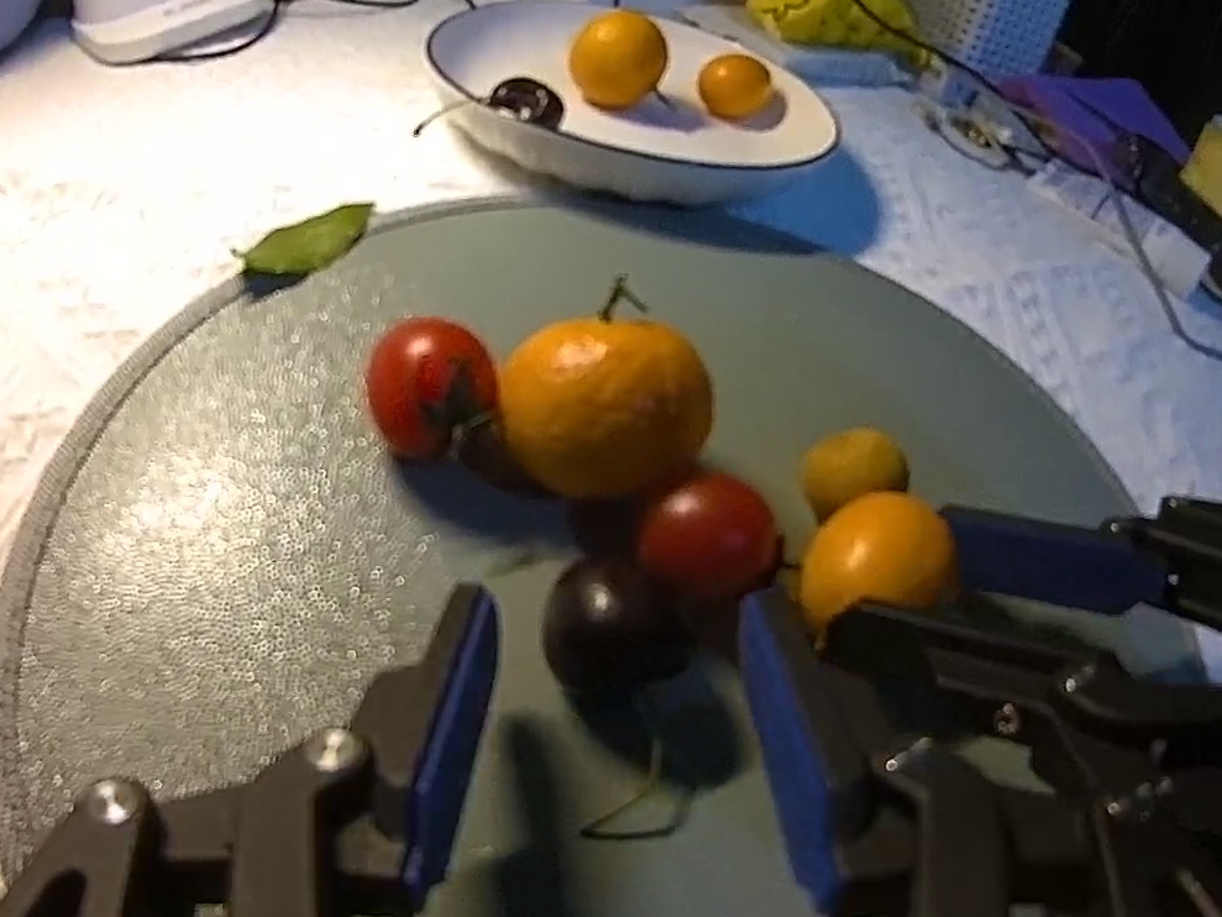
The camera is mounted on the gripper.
estimated width of the dark fruit @ (614,630): 2.5cm.
farther object (the dark fruit @ (614,630) | the small yellow fruit @ (854,464)): The small yellow fruit.
measured distance the small yellow fruit @ (854,464) to the dark fruit @ (614,630): 7.3cm.
